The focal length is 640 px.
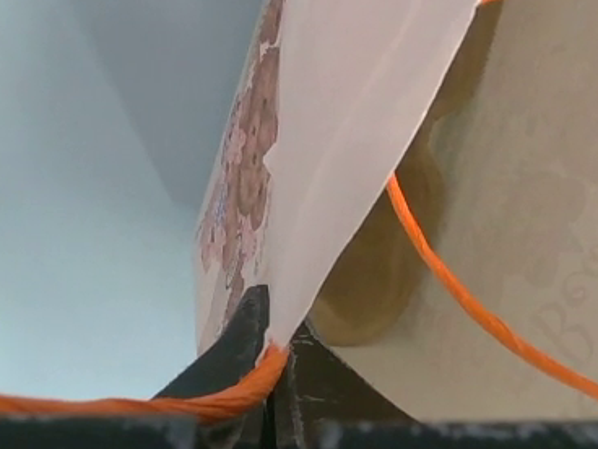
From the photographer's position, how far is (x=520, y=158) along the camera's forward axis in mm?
263

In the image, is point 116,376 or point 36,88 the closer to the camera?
point 36,88

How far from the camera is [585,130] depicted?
23.7 cm

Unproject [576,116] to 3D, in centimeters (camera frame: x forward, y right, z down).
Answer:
(24.2, 10.6, -4.2)

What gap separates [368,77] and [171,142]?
25.1 cm

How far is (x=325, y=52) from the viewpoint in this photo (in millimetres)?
132

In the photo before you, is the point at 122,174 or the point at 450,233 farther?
the point at 122,174

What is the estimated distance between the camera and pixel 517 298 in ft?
0.822

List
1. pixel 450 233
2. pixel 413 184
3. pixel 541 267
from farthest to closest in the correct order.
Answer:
pixel 413 184
pixel 450 233
pixel 541 267

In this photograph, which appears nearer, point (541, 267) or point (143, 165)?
point (541, 267)

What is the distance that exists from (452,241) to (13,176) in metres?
0.240

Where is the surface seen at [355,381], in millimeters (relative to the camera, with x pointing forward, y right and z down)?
(87, 8, 21)

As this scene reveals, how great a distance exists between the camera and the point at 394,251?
0.333 meters

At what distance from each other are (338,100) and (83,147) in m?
0.261

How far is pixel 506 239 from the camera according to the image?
263 millimetres

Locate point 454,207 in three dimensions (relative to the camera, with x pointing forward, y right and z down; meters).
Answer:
(0.301, 0.074, -0.009)

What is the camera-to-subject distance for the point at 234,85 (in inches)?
13.61

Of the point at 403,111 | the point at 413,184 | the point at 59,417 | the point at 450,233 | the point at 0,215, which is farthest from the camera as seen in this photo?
the point at 0,215

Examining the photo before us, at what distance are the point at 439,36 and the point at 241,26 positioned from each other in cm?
25.3

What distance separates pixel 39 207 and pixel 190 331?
11.3cm

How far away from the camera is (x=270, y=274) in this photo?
127 mm

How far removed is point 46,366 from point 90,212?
3.88 inches

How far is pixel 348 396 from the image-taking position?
0.081 metres
